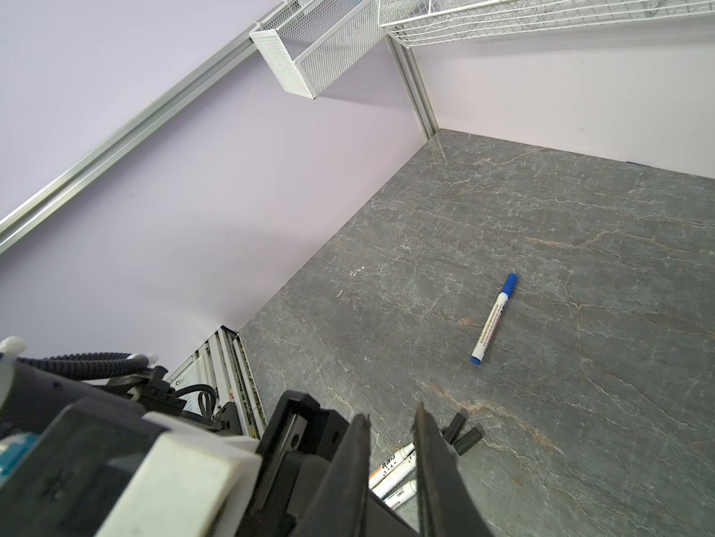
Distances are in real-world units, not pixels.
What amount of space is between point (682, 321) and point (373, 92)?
0.679 m

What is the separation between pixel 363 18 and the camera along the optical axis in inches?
18.98

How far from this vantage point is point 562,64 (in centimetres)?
42.7

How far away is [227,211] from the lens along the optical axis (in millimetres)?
659

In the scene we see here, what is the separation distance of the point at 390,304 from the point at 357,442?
1.521 feet

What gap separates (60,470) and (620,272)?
50.1 centimetres

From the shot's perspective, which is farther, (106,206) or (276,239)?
(276,239)

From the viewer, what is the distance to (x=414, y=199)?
66.7cm

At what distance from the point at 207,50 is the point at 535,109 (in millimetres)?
593

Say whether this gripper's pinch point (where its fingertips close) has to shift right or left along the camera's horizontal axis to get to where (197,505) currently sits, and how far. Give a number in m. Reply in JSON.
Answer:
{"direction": "left", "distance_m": 0.045}

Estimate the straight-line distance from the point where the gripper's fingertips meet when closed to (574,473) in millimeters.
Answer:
324

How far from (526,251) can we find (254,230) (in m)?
0.555

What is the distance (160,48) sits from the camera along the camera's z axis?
1.696 ft

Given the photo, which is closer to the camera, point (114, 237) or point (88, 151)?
point (88, 151)

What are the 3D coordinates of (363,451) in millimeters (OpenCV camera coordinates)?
(2, 42, 76)

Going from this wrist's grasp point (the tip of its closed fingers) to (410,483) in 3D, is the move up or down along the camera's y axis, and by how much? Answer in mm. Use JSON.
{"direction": "down", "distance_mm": 192}

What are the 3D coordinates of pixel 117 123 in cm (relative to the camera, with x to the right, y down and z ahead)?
(-38.7, -22.2, 53.2)

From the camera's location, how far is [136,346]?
695 millimetres

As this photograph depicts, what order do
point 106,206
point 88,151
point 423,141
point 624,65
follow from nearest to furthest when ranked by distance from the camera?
point 624,65 < point 88,151 < point 106,206 < point 423,141

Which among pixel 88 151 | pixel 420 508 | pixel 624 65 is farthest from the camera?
pixel 88 151

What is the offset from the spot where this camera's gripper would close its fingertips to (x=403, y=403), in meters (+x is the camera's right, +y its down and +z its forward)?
(0.058, 0.131, 0.333)

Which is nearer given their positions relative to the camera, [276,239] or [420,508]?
[420,508]

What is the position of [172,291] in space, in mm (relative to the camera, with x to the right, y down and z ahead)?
(-379, 43, 678)

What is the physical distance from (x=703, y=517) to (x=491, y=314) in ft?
0.821

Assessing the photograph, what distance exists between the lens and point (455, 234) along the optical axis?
547mm

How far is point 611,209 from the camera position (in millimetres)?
409

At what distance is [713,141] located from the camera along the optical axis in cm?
33.2
